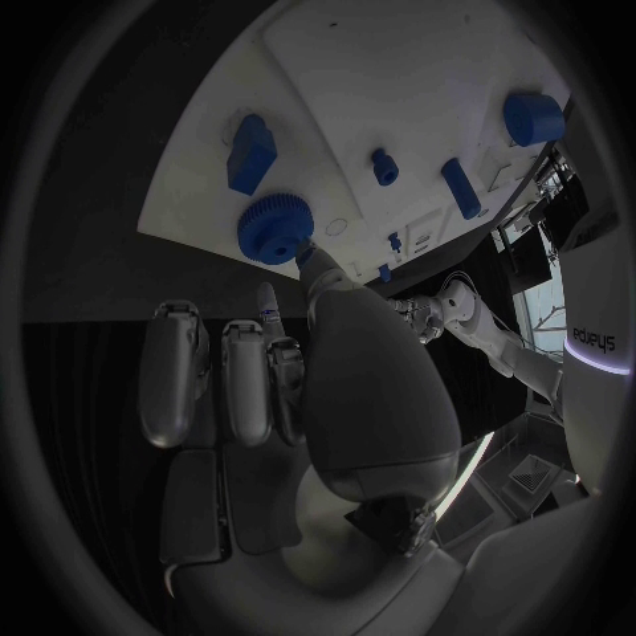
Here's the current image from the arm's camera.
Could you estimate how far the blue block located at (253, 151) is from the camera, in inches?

~2.1 inches

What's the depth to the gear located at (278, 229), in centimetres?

~11.9 centimetres

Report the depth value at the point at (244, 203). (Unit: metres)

~0.107 metres

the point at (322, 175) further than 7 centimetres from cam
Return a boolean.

true

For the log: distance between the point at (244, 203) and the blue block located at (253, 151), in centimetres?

~5.9 centimetres

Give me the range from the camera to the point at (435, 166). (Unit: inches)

~3.8 inches

